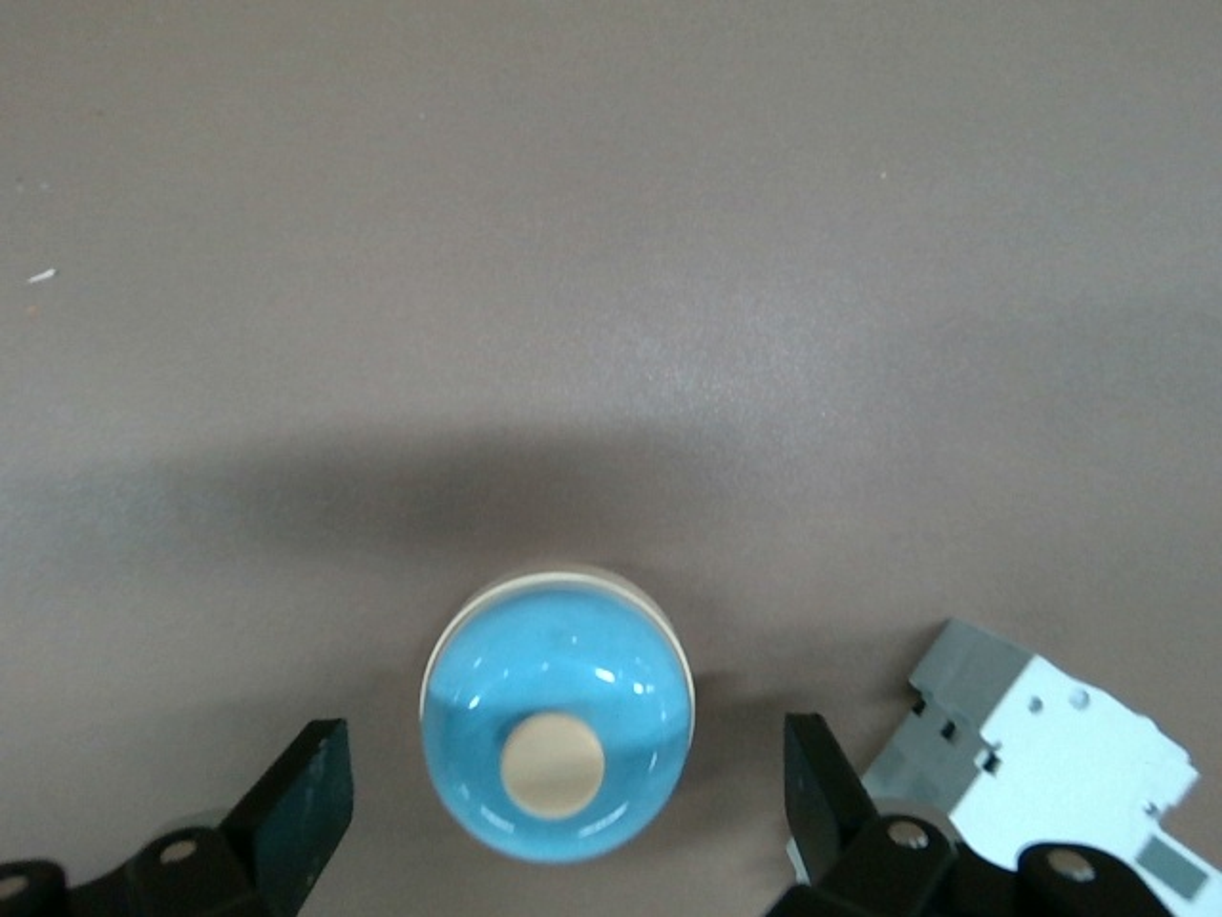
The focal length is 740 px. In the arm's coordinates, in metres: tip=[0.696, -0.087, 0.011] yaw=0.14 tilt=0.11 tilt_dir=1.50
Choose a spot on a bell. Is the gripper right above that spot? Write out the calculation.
Bell: pixel (556, 742)
Going straight down, the gripper lands at: (566, 730)
Gap right in the picture ≈ -0.001 m
Gap up in the picture ≈ 0.005 m
Picture right, in the arm's axes = (cos(yaw), sin(yaw)) = (cos(0.14), sin(0.14)) = (0.990, 0.140)
Picture up, in the arm's axes = (-sin(yaw), cos(yaw)) = (-0.140, 0.990)
Move = gap right × picture right + gap up × picture up = -0.001 × (0.990, 0.140) + 0.005 × (-0.140, 0.990) = (-0.002, 0.005) m
Target = tip + move = (0.696, -0.087) + (-0.002, 0.005) = (0.694, -0.082) m
Length of the move = √((-0.002)² + 0.005²) = 0.005 m
Lined up (within 0.02 m)? 0.005 < 0.02, so yes
